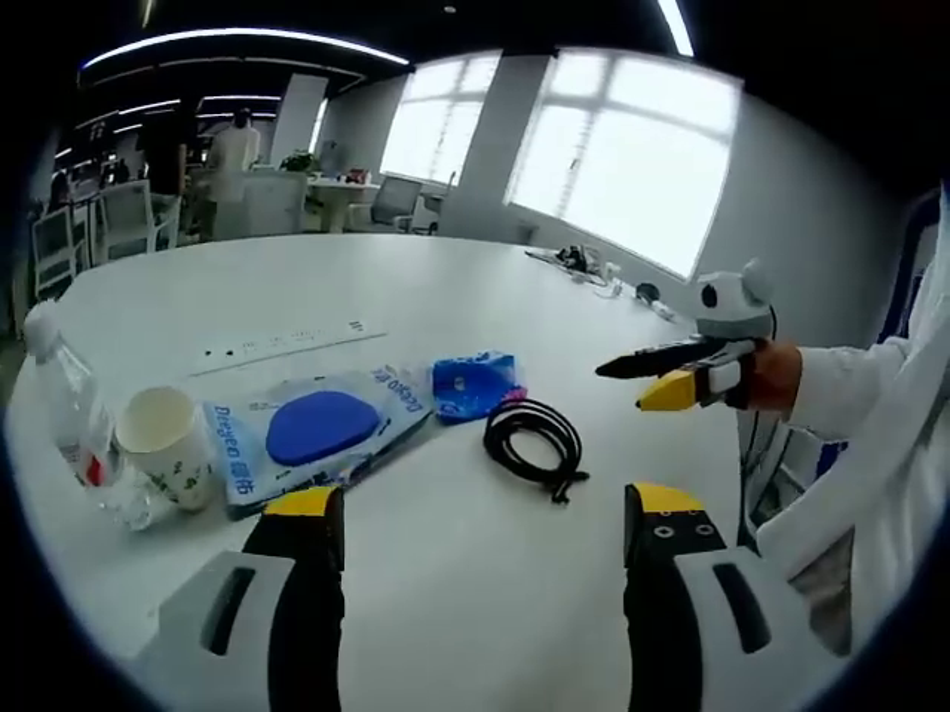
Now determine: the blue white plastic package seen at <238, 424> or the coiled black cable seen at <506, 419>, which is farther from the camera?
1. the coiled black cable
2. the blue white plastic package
1.
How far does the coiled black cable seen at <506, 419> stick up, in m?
0.019 m
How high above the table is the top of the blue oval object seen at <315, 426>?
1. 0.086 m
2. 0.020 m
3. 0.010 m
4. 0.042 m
2.
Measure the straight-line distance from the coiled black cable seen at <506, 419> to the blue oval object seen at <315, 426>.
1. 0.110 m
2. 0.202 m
2.
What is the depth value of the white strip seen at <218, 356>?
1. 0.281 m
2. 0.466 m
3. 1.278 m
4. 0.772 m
1.
